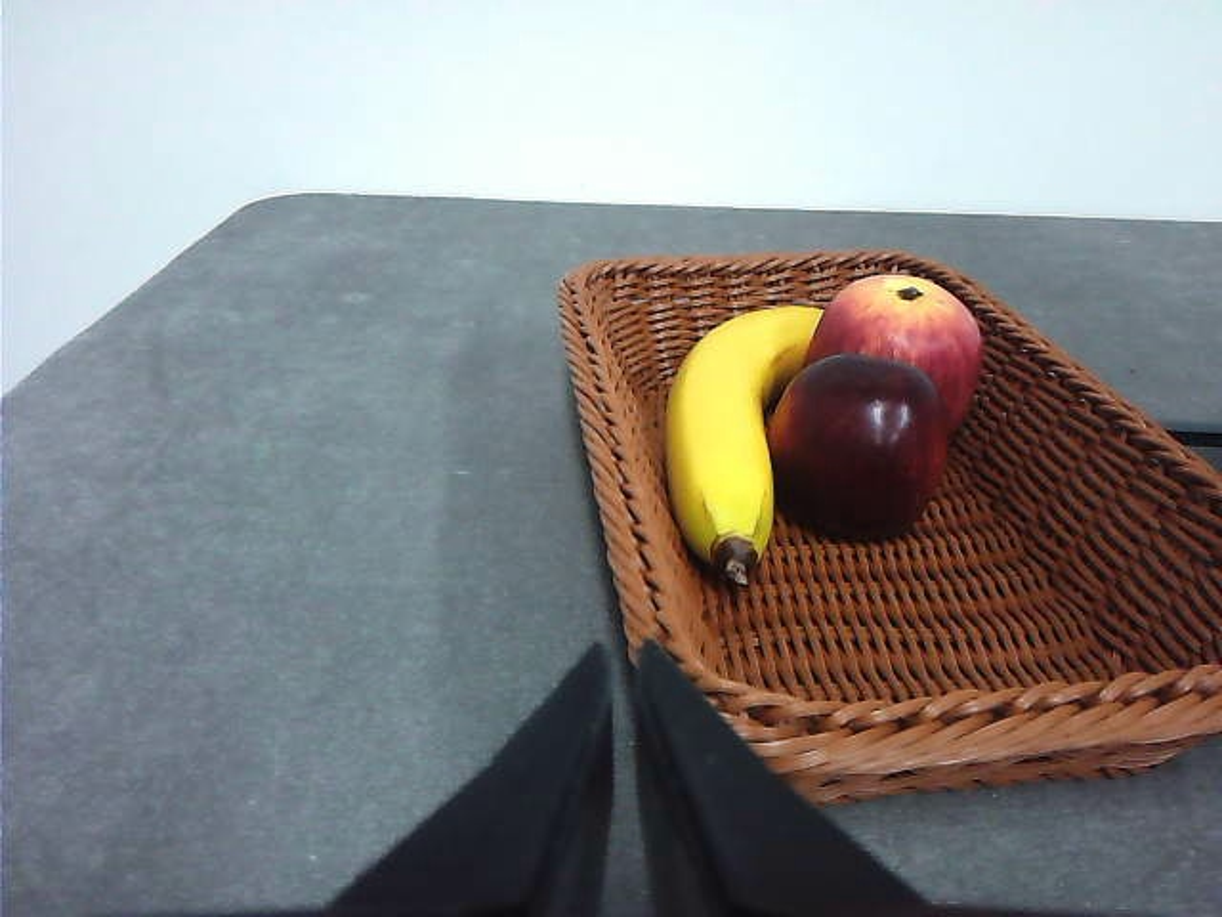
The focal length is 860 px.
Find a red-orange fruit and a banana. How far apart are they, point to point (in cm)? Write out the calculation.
Red-orange fruit: at (898, 325), depth ≈ 34.7 cm
Banana: at (724, 430), depth ≈ 32.7 cm
Difference across the image ≈ 8.3 cm
Depth difference = 34.7 − 32.7 = 2.0 cm
Distance = √(difference across the image² + depth difference²) = √(8.3² + 2.0²) = 8.5 cm
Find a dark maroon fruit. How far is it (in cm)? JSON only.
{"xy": [858, 446], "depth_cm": 30.7}
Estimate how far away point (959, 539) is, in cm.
34.3
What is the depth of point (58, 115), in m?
0.687
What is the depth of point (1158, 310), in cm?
57.0
